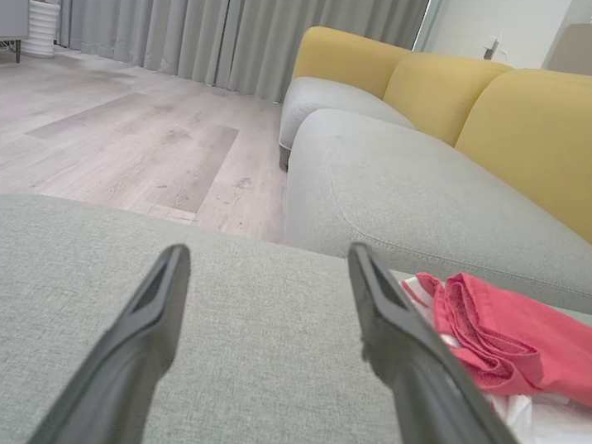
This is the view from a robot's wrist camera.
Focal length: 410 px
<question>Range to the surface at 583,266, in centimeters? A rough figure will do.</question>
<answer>66 centimeters</answer>
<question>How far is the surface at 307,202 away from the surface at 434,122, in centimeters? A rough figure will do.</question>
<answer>120 centimeters</answer>
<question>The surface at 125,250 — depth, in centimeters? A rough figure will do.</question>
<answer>32 centimeters</answer>
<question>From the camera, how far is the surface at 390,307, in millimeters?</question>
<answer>81 millimeters</answer>
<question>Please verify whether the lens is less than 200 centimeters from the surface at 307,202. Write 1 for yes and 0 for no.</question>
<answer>1</answer>
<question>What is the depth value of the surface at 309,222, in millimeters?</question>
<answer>721 millimeters</answer>
